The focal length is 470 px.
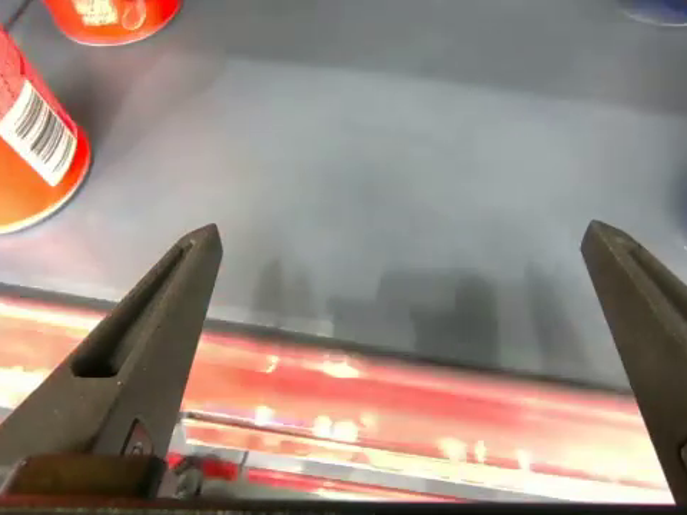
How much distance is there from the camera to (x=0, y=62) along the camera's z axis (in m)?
0.164

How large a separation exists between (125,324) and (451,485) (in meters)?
0.133

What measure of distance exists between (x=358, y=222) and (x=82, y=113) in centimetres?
15.1

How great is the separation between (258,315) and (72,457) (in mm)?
122

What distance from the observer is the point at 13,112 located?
0.173 meters

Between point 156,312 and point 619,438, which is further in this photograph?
point 619,438

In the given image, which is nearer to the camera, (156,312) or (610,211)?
(156,312)

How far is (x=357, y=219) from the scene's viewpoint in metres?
0.204

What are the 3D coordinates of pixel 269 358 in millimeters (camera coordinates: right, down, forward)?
(-28, 39, 181)

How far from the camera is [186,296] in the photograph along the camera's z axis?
0.099 metres

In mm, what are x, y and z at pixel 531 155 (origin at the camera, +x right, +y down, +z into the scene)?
(90, -49, 221)

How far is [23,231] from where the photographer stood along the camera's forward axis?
0.678ft

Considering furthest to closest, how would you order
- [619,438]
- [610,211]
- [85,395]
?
[610,211]
[619,438]
[85,395]

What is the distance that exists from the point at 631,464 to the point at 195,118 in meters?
0.237

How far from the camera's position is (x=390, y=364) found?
17.7cm

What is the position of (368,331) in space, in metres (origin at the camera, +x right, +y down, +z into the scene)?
(0.010, 0.029, 0.181)

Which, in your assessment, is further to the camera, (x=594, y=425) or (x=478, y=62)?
(x=478, y=62)

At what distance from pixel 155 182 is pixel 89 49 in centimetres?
10.4

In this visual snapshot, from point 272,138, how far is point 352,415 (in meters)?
0.132

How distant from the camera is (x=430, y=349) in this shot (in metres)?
0.178

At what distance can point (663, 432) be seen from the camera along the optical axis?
3.30 inches

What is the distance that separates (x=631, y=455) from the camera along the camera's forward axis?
164 millimetres

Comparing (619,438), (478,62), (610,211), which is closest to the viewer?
(619,438)
